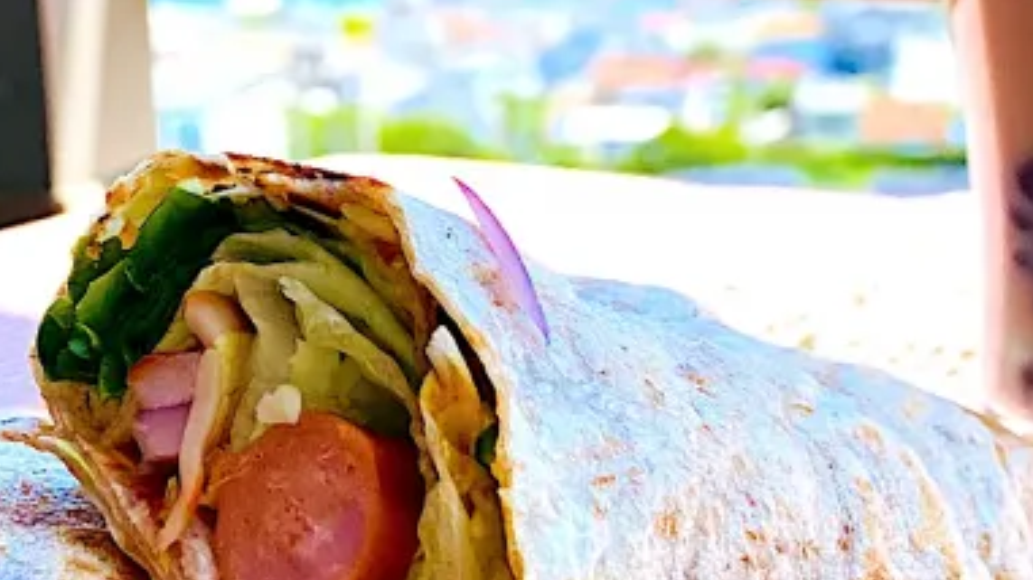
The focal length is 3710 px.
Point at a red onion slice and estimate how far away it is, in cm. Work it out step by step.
Pixel: (505, 258)
Edges: (464, 182), (546, 340)
Size in the image = √((546 − 464)² + (340 − 182)²) = 178 px
Real size ≈ 1.8 cm
Distance from the camera = focal length × real size / size in the image = 3710 × 1.8 / 178 = 37.5 cm
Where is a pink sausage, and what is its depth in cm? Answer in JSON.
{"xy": [315, 521], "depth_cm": 35.4}
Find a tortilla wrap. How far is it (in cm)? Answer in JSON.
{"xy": [633, 537], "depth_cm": 35.5}
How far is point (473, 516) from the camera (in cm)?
35.0
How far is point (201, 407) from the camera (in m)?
0.36
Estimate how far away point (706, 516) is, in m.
0.37
